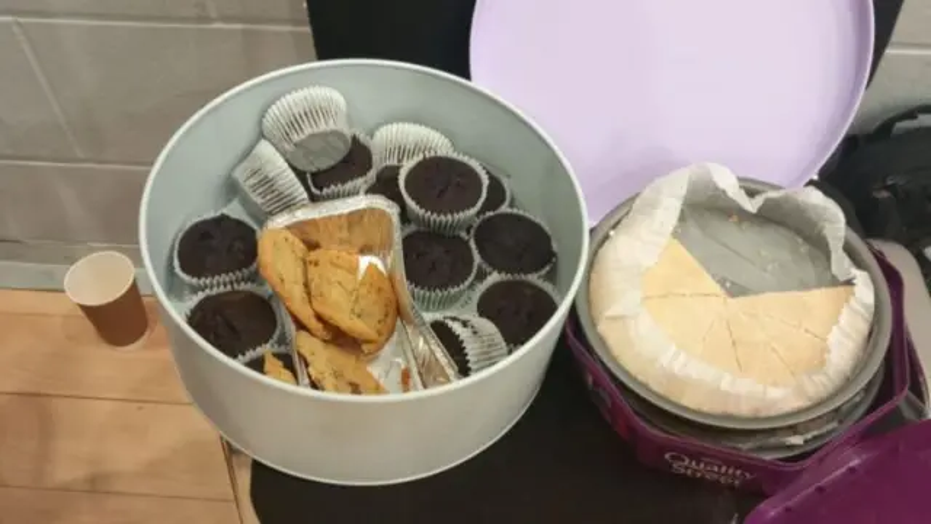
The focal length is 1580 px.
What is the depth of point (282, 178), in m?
1.172
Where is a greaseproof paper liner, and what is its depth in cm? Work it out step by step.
Position in the image: (741, 278)
Edge pixels: (592, 264), (872, 304)
Span in pixels = sqrt((872 - 592)**2 + (304 - 264)**2) = 283 px
True span ~ 20.2 cm
Depth = focal length * true span / span in pixels = 1580 * 20.2 / 283 = 112.8 cm
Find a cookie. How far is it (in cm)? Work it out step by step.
Position in the image: (290, 277)
Edge pixels: (268, 230), (325, 339)
Span in pixels = sqrt((325 - 268)**2 + (339 - 230)**2) = 123 px
True span ~ 8.6 cm
Depth = focal length * true span / span in pixels = 1580 * 8.6 / 123 = 110.5 cm
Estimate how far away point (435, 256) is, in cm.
116.2
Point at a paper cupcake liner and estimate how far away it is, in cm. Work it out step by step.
Position in the image: (261, 293)
Edge pixels: (198, 293), (284, 331)
Span in pixels = sqrt((284 - 198)**2 + (331 - 293)**2) = 94 px
True span ~ 6.7 cm
Depth = focal length * true span / span in pixels = 1580 * 6.7 / 94 = 112.6 cm
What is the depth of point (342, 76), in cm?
119.6
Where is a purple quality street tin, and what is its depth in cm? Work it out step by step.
Position in the image: (723, 457)
Edge pixels: (621, 437), (906, 390)
Span in pixels = sqrt((906 - 621)**2 + (437 - 390)**2) = 289 px
True span ~ 20.0 cm
Depth = focal length * true span / span in pixels = 1580 * 20.0 / 289 = 109.3 cm
